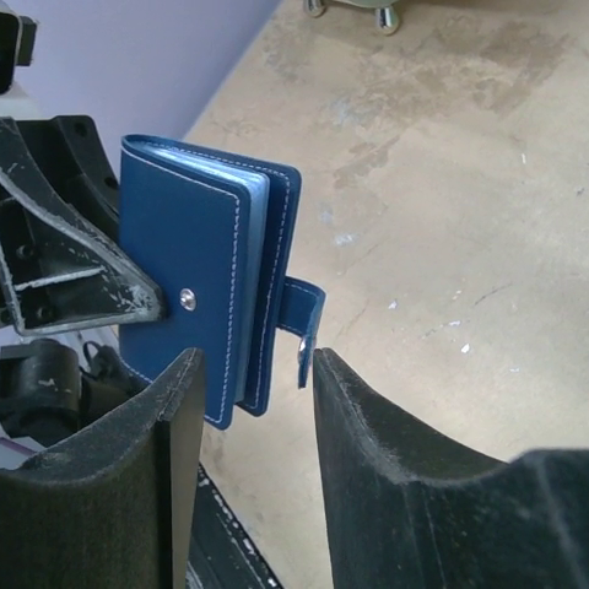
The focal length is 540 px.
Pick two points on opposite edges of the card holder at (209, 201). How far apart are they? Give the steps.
Physical span ≈ 10.7 cm
Edge pixels: (222, 152), (222, 428)
Span in the image = 428 − 152 = 276 px
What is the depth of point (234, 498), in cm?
46.7
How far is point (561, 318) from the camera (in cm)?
35.6
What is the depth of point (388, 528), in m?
0.060
